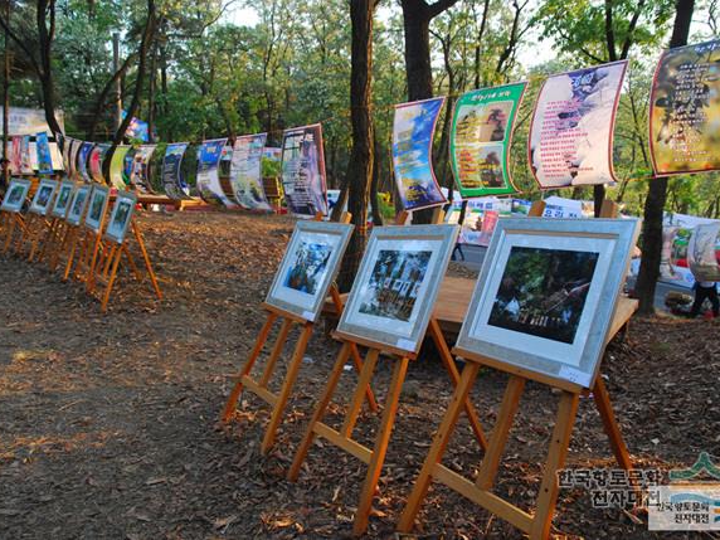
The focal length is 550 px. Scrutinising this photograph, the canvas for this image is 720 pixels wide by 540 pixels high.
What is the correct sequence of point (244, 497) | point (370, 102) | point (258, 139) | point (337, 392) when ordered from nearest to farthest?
point (244, 497) < point (337, 392) < point (370, 102) < point (258, 139)

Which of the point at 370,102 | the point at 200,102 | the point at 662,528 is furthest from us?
the point at 200,102

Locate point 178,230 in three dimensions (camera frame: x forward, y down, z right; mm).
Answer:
(11295, -802, -3733)

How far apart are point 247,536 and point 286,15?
97.0 ft

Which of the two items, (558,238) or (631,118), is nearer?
(558,238)

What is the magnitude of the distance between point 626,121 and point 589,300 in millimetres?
26668

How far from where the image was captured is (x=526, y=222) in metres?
2.57

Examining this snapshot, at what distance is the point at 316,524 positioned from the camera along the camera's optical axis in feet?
8.65

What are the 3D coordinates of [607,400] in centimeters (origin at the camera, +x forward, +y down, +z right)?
(235, 57, 107)

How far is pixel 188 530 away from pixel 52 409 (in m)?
1.96

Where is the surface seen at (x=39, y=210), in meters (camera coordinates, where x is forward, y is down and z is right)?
(9.28, -0.99, -5.38)

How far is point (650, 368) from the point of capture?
5247mm

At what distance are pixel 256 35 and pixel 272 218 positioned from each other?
1345 cm

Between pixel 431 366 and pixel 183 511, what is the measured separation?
2.99 metres

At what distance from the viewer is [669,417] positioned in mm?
3932

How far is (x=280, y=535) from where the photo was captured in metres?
2.55

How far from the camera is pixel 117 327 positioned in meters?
6.08

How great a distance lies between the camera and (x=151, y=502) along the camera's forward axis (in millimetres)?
2879

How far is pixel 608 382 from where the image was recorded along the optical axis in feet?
16.2

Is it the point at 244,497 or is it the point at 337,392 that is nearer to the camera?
the point at 244,497

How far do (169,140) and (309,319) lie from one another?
24937mm

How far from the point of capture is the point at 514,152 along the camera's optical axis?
29.2 m

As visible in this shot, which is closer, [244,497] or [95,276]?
[244,497]
